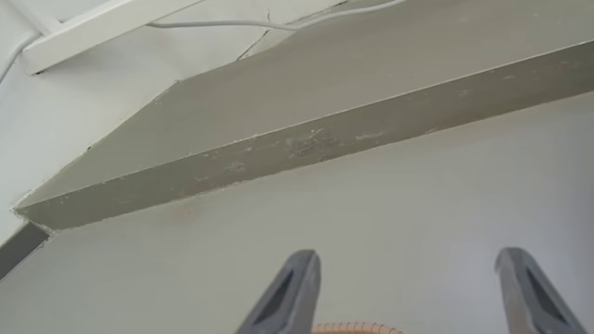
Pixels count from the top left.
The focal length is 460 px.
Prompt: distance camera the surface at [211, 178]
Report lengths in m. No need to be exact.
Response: Approximately 0.76 meters.

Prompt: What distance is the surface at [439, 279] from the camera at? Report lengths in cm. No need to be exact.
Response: Around 46 centimeters.

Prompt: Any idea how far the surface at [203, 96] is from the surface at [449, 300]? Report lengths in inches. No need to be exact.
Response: Straight line: 23 inches.

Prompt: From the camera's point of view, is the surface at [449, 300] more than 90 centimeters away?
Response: no

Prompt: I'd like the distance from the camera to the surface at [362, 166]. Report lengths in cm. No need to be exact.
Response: Roughly 64 centimeters from the viewpoint.

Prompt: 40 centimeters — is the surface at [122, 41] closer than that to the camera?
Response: no

